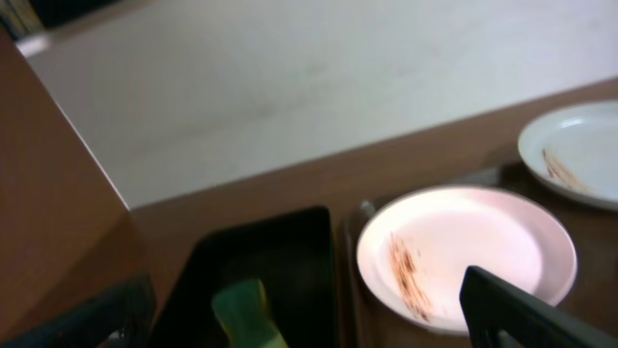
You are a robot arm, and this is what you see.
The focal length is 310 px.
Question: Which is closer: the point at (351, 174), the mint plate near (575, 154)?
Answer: The mint plate near (575, 154)

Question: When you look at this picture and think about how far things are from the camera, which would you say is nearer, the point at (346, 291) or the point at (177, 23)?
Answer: The point at (346, 291)

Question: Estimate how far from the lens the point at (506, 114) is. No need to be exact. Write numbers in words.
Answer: Twenty-two inches

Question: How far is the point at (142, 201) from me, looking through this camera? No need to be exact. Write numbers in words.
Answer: Twenty-nine inches

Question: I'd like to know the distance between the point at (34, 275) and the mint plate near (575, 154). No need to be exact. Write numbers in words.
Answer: Thirty-two inches

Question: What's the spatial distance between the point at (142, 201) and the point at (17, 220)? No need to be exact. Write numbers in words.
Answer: Nine inches

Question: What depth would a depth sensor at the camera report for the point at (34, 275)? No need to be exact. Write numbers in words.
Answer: Twenty-one inches

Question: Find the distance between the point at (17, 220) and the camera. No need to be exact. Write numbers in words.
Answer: Twenty-one inches

